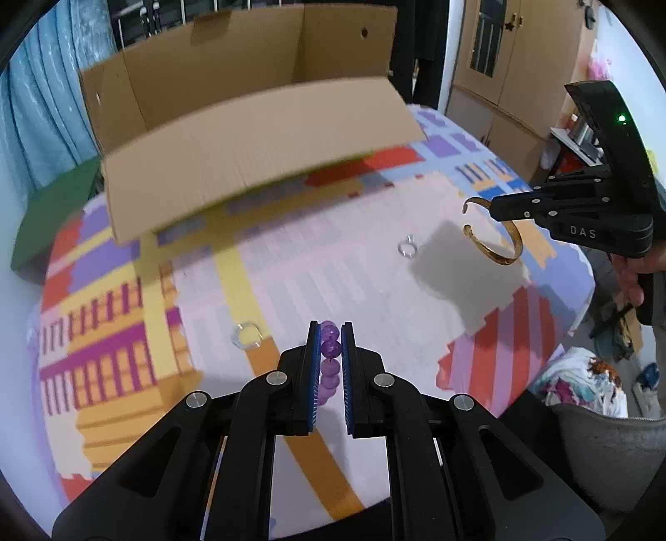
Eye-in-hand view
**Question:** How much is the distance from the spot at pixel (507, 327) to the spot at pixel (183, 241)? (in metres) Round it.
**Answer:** 0.35 m

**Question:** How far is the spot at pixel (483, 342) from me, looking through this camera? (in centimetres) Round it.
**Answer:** 20 cm

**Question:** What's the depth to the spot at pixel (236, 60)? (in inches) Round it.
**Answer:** 11 in

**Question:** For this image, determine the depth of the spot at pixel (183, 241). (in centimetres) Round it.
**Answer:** 25 cm

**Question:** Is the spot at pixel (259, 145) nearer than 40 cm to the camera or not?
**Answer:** yes

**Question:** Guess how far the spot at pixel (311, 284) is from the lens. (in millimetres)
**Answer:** 225 mm

